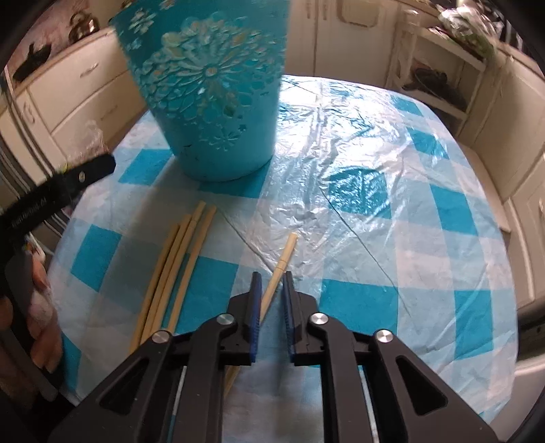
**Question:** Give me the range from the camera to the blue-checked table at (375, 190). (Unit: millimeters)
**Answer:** 167 millimeters

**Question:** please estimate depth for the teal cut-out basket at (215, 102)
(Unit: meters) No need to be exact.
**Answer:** 0.11 meters

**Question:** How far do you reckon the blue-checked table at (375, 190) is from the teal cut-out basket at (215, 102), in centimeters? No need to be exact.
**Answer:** 15 centimeters

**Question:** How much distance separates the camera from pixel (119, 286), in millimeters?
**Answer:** 126 millimeters

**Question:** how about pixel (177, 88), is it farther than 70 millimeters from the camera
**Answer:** yes

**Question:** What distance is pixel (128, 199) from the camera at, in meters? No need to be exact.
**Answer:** 0.17 meters

